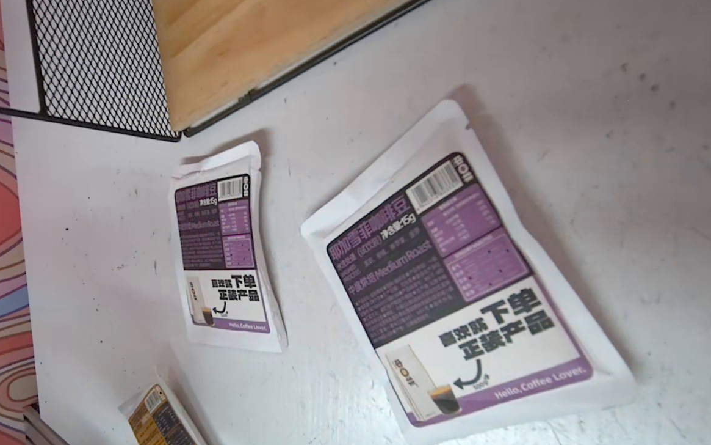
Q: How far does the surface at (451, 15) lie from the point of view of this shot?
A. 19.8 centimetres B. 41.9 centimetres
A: A
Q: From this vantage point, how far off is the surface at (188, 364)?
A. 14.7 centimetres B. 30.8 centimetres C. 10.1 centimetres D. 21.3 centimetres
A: B
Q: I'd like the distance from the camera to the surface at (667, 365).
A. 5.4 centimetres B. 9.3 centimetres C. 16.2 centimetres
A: C
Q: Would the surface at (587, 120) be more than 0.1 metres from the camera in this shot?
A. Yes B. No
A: A
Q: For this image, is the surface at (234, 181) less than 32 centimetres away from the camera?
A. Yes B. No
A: A
